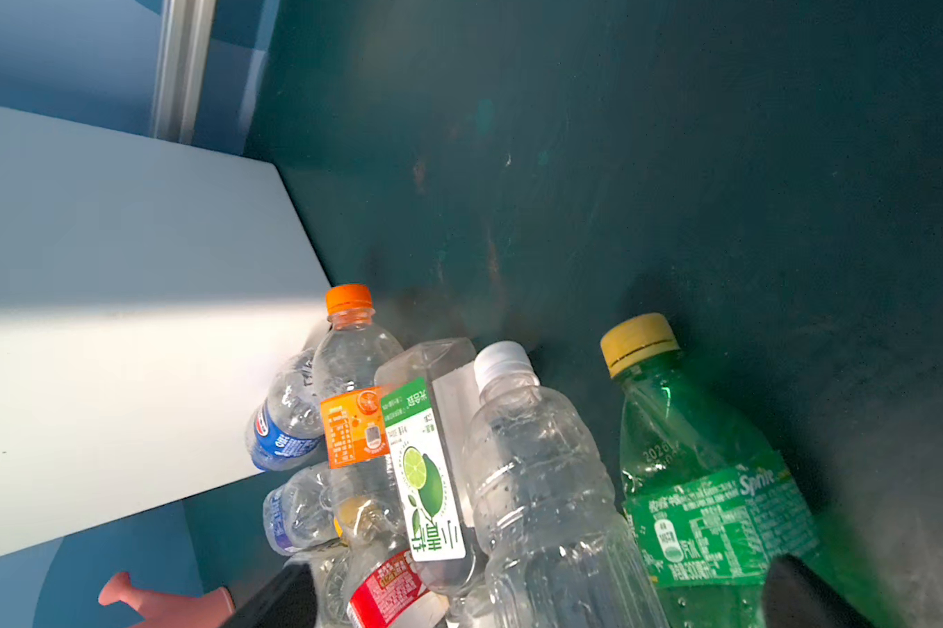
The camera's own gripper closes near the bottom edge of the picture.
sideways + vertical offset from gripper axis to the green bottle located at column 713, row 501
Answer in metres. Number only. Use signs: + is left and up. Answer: (-0.063, -0.029)
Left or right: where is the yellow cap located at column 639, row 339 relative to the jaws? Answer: right
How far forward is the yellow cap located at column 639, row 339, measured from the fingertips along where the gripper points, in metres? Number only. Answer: 0.101
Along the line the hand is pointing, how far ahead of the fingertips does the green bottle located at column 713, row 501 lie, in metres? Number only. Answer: 0.048
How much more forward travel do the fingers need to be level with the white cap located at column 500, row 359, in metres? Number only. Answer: 0.145
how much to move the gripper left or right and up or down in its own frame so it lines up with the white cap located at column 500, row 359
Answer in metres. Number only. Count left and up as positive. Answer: (0.009, -0.037)
